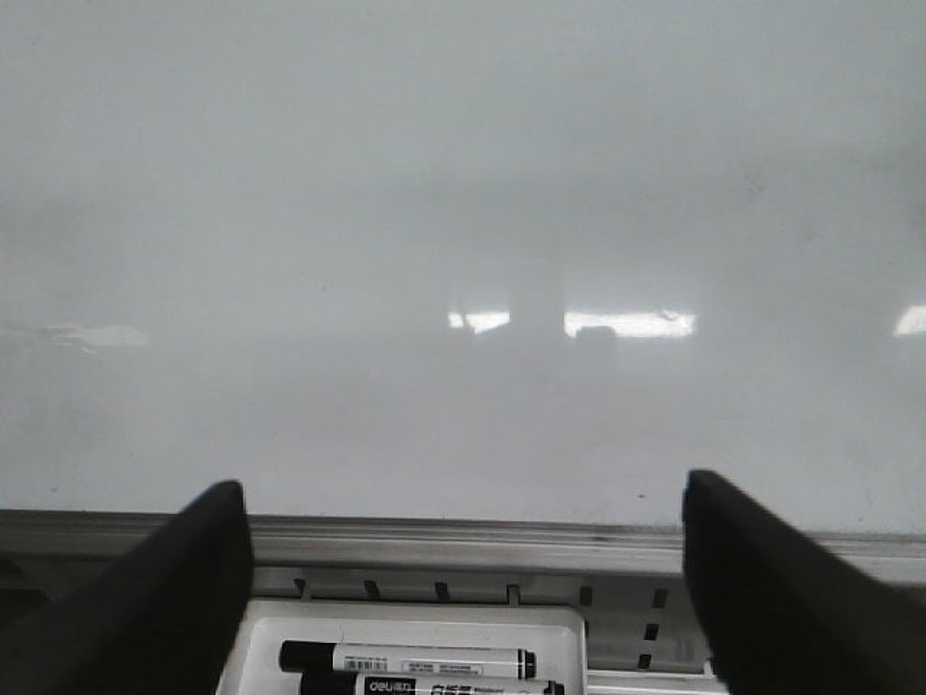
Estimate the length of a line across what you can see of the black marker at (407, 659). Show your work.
Physical size ≈ 14.4 cm
Edge pixels: (279, 655), (534, 663)
Apparent size = √((534 − 279)² + (663 − 655)²) = 255 px
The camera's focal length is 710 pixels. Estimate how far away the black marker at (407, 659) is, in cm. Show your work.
Distance from the camera = focal length × physical size ÷ apparent size = 710 × 14.4 ÷ 255 = 40.1 cm
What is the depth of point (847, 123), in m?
0.25
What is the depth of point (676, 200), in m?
0.26
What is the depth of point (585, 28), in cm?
25.5
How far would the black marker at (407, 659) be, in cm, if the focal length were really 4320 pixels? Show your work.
Distance from the camera = focal length × physical size ÷ apparent size = 4320 × 14.4 ÷ 255 = 244.0 cm
